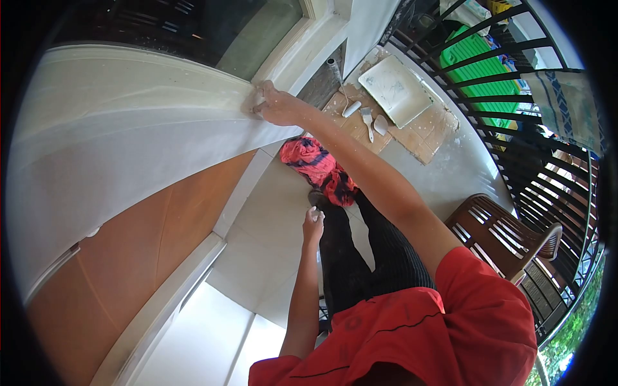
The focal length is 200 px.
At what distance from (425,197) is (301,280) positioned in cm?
103.7

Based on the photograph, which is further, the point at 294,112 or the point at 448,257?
the point at 294,112

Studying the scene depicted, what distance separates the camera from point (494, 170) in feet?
3.050

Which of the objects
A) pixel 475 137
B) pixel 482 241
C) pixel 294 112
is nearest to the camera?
pixel 294 112

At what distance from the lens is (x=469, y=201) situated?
1.045 m

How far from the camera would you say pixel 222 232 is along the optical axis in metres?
1.354

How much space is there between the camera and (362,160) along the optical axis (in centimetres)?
28.0

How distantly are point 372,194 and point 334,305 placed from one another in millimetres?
370

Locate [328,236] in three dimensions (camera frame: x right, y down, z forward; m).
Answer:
(0.081, 0.144, 0.848)

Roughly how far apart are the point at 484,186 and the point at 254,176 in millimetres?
1622

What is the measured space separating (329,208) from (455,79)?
1.095 metres

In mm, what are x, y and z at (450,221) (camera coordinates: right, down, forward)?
(970, 128, 1108)

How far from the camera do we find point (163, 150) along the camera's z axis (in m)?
0.152

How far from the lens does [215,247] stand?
50.92 inches

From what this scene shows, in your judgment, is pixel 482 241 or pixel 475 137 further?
pixel 475 137

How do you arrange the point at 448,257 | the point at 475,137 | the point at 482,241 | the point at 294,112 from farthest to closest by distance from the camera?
the point at 475,137 → the point at 482,241 → the point at 294,112 → the point at 448,257

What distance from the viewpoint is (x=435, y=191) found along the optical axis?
108.0 cm

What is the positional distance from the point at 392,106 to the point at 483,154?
822 mm

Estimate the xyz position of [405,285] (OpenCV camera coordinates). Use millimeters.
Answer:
(250, 216, 444)

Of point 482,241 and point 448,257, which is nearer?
point 448,257

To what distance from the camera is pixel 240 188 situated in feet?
3.879

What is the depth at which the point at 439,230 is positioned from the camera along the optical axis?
221 mm

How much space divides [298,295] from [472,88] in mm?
1343
